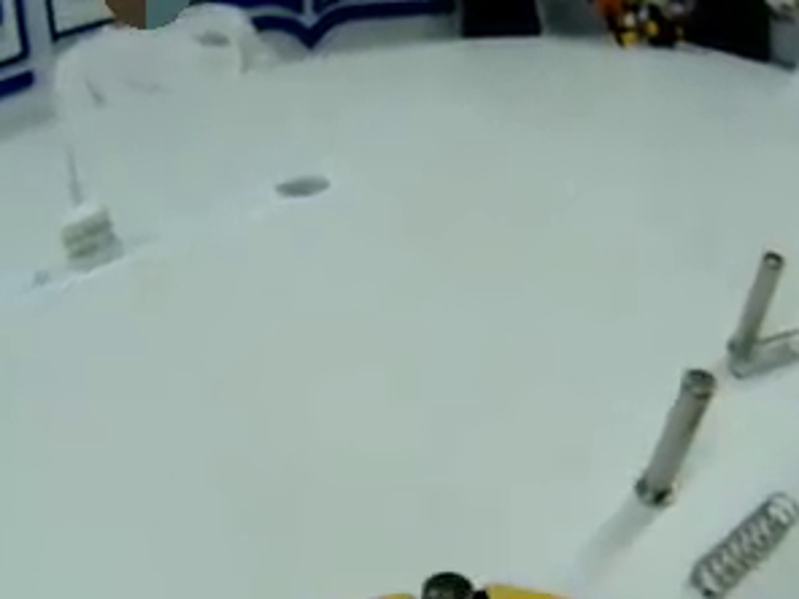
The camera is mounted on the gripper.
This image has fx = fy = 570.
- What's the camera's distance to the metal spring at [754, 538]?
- 7.1 inches.
